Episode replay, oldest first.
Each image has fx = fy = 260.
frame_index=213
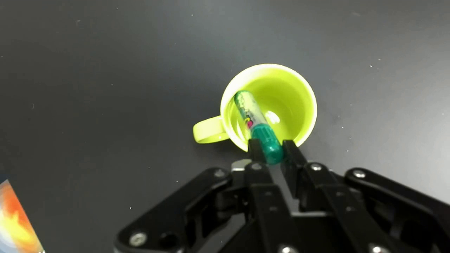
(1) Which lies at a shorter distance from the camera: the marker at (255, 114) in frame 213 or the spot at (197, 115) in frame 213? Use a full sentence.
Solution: Between the marker at (255, 114) in frame 213 and the spot at (197, 115) in frame 213, the one more in the foreground is the marker at (255, 114) in frame 213.
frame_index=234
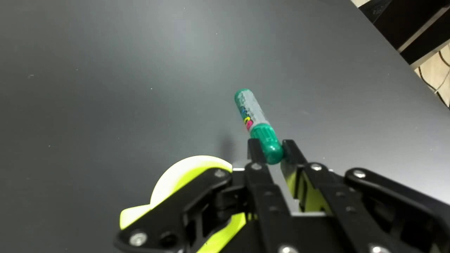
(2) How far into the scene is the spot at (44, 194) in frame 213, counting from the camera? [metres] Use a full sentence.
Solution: The camera depth at the spot at (44, 194) in frame 213 is 0.350 m.
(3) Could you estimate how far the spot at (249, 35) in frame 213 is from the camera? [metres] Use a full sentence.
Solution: From where the picture was taken, the spot at (249, 35) in frame 213 is about 0.343 m away.
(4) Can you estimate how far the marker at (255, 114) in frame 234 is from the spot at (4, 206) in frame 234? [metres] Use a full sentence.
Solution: A string stretched from the spot at (4, 206) in frame 234 to the marker at (255, 114) in frame 234 would measure 0.314 m.
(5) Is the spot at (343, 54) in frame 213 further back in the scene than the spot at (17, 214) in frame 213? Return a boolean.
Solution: False
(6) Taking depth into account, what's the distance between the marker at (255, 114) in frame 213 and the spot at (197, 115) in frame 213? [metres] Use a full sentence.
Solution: Going straight from the marker at (255, 114) in frame 213 to the spot at (197, 115) in frame 213 covers 0.145 m.
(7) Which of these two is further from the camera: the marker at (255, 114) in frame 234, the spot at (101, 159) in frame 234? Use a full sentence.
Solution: Of the marker at (255, 114) in frame 234 and the spot at (101, 159) in frame 234, the more remote from the camera is the spot at (101, 159) in frame 234.
